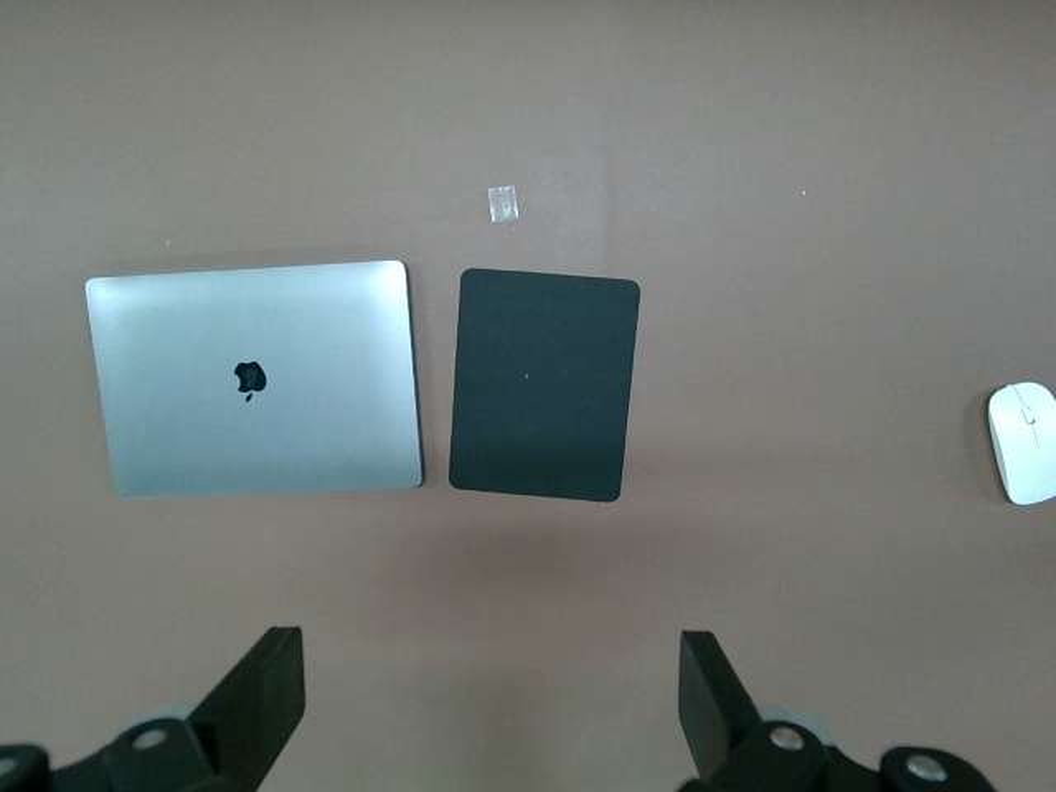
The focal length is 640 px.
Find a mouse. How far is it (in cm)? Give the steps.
Position in the image: (1025, 405)
Edge pixels: (1022, 383), (1022, 504)
Apparent span = 504 - 383 = 121 px
Real span ~ 11.1 cm
Depth = focal length * real span / apparent span = 640 * 11.1 / 121 = 58.7 cm
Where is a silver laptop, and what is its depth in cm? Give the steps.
Position in the image: (251, 380)
Edge pixels: (100, 391), (413, 373)
Apparent span = sqrt((413 - 100)**2 + (391 - 373)**2) = 314 px
Real span ~ 30.0 cm
Depth = focal length * real span / apparent span = 640 * 30.0 / 314 = 61.1 cm
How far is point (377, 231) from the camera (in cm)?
57.7
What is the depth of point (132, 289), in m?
0.582
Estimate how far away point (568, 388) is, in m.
0.589
